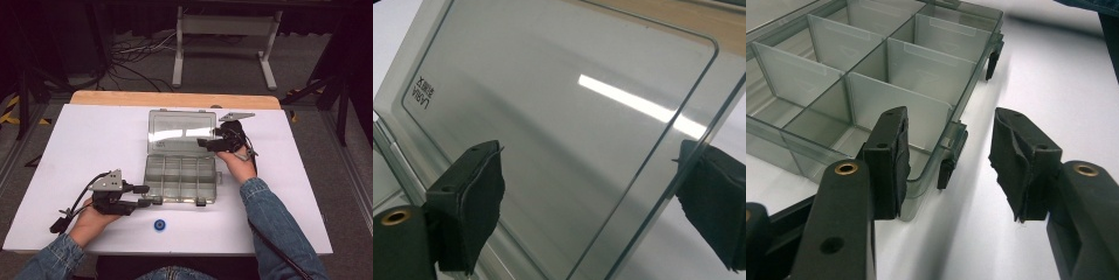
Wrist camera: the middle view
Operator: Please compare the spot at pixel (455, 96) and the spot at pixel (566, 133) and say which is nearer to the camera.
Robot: spot at pixel (566, 133)
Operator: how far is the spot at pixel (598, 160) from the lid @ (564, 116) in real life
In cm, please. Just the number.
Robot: 4.9
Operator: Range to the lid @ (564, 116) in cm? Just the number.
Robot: 20.5
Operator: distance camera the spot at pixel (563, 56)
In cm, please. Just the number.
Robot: 25.3
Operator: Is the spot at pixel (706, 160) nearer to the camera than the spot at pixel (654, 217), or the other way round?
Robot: spot at pixel (706, 160)
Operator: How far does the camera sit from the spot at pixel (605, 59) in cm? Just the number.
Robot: 24.1
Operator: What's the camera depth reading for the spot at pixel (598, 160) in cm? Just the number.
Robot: 17.6
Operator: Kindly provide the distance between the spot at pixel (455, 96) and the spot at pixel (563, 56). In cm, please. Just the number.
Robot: 10.7
